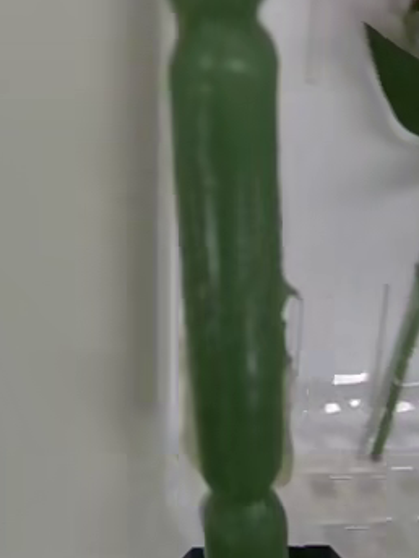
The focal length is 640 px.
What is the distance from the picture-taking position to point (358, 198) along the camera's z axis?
0.329 meters

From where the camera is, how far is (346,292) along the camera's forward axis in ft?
1.137

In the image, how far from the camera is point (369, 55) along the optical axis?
0.997ft

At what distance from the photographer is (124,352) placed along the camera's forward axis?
0.355m

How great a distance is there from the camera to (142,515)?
0.390 metres

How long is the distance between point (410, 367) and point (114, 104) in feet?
0.714

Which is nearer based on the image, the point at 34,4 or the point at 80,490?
the point at 34,4

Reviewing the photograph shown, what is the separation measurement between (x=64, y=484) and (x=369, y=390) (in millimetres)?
184

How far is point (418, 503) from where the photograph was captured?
1.140ft

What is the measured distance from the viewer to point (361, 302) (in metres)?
0.349

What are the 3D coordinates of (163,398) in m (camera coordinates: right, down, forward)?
(-0.026, 0.067, 0.365)

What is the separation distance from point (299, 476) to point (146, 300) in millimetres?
133

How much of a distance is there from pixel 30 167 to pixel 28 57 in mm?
53

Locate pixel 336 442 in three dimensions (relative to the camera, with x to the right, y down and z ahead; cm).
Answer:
(7.5, 9.6, 37.5)

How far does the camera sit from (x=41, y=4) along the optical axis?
0.969 ft

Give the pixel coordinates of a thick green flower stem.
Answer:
(228, 261)

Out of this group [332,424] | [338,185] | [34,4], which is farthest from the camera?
[332,424]

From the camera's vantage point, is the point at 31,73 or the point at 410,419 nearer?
the point at 31,73
